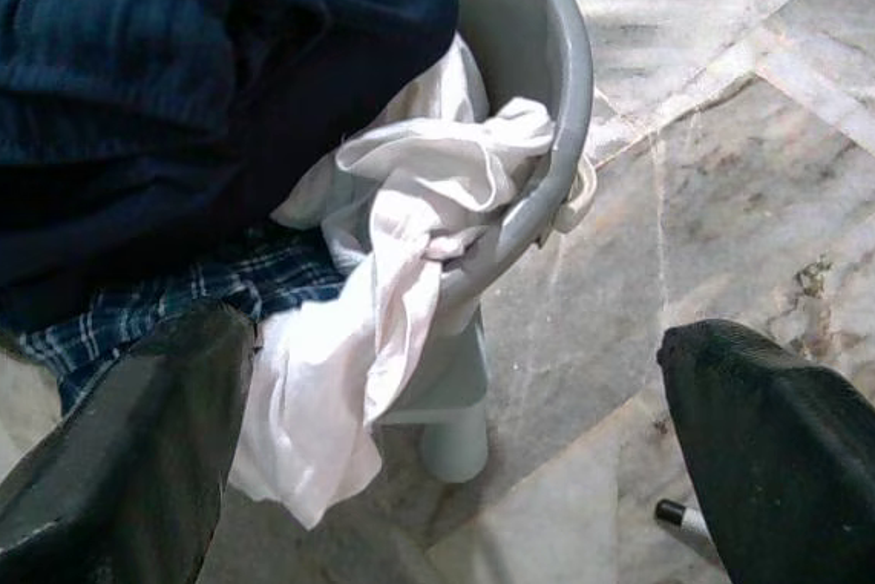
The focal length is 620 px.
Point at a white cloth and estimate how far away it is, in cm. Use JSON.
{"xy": [416, 187], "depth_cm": 25.6}
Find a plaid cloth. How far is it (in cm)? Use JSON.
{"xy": [275, 269], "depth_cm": 28.7}
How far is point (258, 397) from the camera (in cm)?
24.3
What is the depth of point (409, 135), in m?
0.259
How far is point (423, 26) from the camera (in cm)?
25.6
